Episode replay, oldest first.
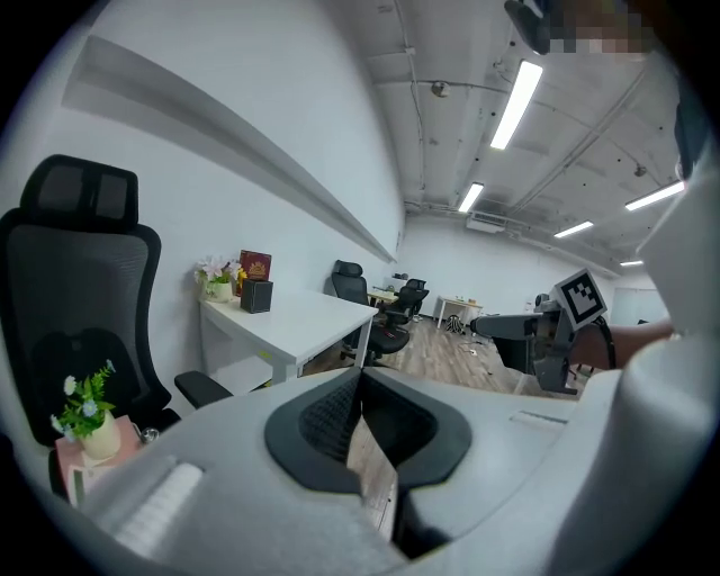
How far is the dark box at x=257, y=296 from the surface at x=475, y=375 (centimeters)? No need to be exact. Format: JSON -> {"value_cm": 253}
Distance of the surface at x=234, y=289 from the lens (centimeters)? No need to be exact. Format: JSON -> {"value_cm": 70}
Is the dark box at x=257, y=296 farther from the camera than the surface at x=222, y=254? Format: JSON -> {"value": false}
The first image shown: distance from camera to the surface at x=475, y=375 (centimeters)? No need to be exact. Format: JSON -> {"value_cm": 181}
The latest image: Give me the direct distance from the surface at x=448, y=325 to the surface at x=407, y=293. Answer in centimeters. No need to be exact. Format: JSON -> {"value_cm": 230}
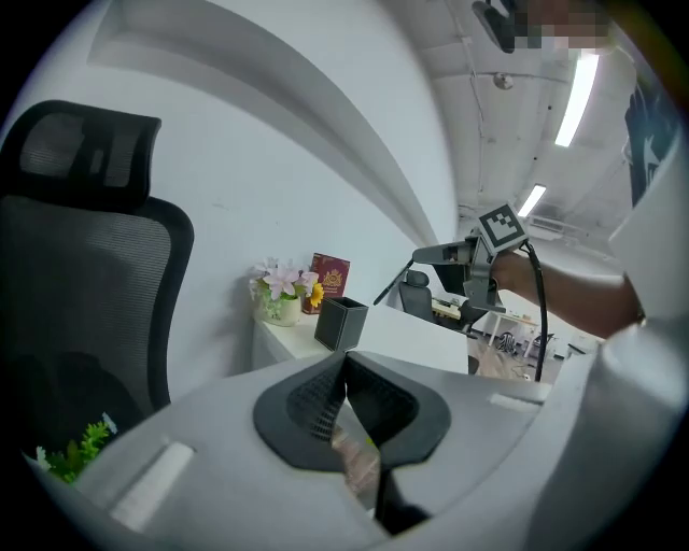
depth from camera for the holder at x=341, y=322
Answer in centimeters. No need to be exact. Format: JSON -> {"value_cm": 36}
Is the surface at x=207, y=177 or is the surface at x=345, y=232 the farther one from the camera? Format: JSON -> {"value": "surface at x=345, y=232"}
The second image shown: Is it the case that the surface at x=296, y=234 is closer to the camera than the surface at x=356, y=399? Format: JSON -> {"value": false}
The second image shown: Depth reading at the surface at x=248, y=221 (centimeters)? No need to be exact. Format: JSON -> {"value_cm": 41}
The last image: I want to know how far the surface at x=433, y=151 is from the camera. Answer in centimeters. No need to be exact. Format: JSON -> {"value_cm": 112}
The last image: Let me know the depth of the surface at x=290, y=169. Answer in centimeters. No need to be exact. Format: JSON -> {"value_cm": 46}
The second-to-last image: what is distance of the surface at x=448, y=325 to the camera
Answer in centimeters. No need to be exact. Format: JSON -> {"value_cm": 391}
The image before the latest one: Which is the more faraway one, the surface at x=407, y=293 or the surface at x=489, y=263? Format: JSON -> {"value": "surface at x=489, y=263"}
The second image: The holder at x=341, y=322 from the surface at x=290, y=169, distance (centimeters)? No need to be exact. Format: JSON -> {"value_cm": 49}
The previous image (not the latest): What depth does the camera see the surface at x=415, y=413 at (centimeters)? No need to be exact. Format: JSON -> {"value_cm": 6}
